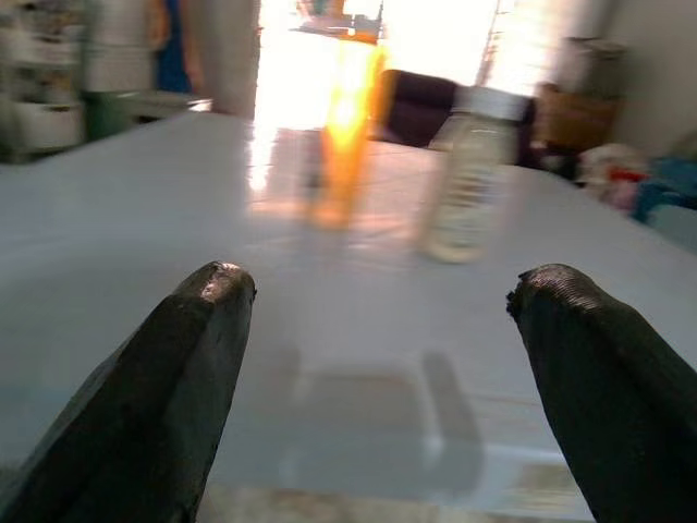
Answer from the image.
Input: From the camera's point of view, which is nearer: pixel (479,270) or pixel (318,415)? Tell me briefly.
Output: Of pixel (479,270) and pixel (318,415), the shallower in depth is pixel (318,415).
Input: From the camera's point of view, which is nearer: the orange bottle seen at (343,131) or pixel (362,464)? Tell me briefly.
Output: Of the orange bottle seen at (343,131) and pixel (362,464), the shallower in depth is pixel (362,464).
Input: From the camera's point of view, which is nearer: pixel (24,262) or pixel (335,65)? Tell me briefly.
Output: Of pixel (24,262) and pixel (335,65), the shallower in depth is pixel (24,262).
Input: distance camera pixel (386,368)
Give it in inches. Tell me briefly.
Output: Pixel (386,368) lies at roughly 8.5 inches from the camera.
Input: Roughly how far is pixel (24,262) from the orange bottle seen at (343,131) in the actual scene in inches? Tell me briefly.
Output: distance from pixel (24,262) to the orange bottle seen at (343,131) is roughly 9.0 inches
Input: What's the z-distance of pixel (313,391) from the camera in inches? Tell me briefly.
Output: Pixel (313,391) appears at a camera distance of 7.6 inches.
Input: Length of the straight line joining pixel (335,65) and pixel (386,368) in inches? Tell me briefly.
Output: The segment joining pixel (335,65) and pixel (386,368) has a length of 8.9 inches.
